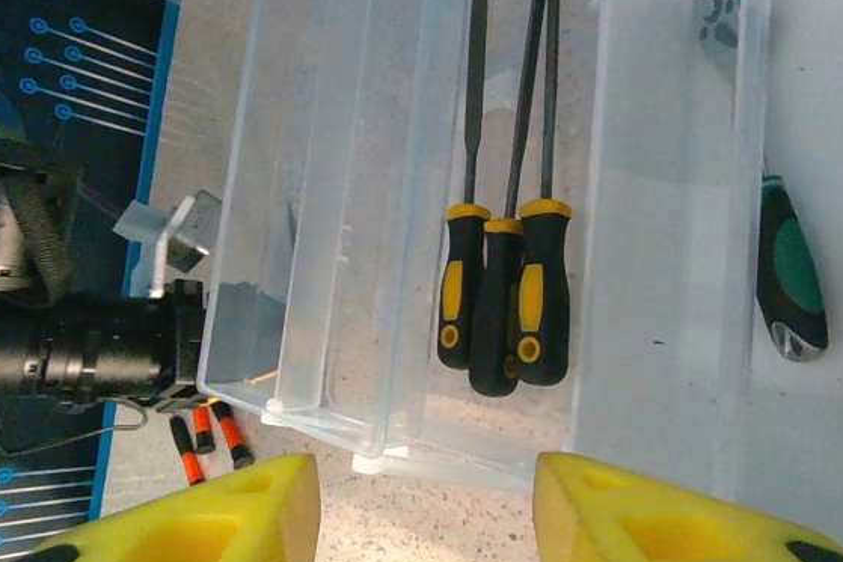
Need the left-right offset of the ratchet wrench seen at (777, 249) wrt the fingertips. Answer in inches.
4.8 in right
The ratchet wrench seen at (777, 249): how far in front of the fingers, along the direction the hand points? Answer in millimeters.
116 mm
